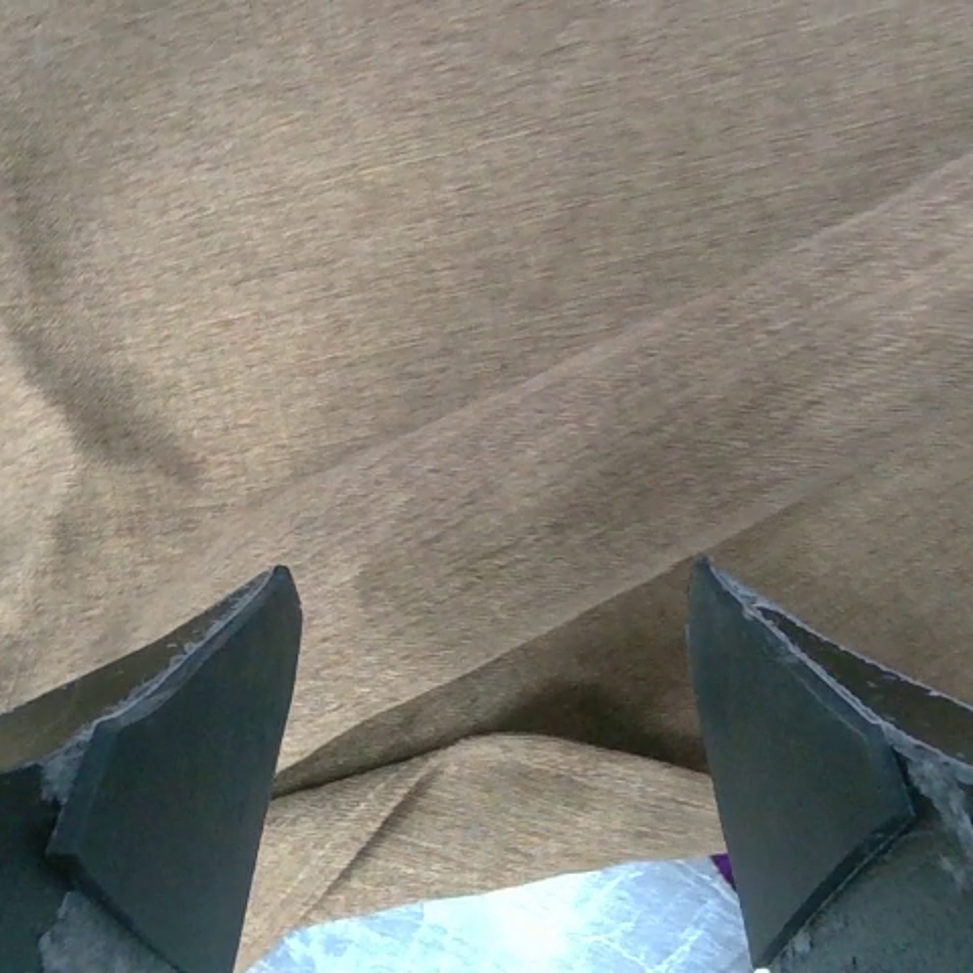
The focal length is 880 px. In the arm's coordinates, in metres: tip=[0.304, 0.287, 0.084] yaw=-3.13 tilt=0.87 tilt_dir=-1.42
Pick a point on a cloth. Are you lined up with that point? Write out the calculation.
Cloth: pixel (471, 305)
Where the gripper would land, going straight down: (533, 554)
Offset right in the picture ≈ -0.017 m
Offset up in the picture ≈ 0.061 m
Picture right, in the arm's axes = (cos(yaw), sin(yaw)) = (cos(-3.13), sin(-3.13)) = (-1.000, -0.012)
Picture up, in the arm's axes = (-sin(yaw), cos(yaw)) = (0.012, -1.000)
Move = offset right × picture right + offset up × picture up = -0.017 × (-1.000, -0.012) + 0.061 × (0.012, -1.000) = (0.018, -0.061) m
Goal = tip + move = (0.304, 0.287) + (0.018, -0.061) = (0.322, 0.226) m
Length of the move = √(0.018² + (-0.061)²) = 0.064 m
Lined up (within 0.02 m)? 0.064 ≥ 0.02, so no
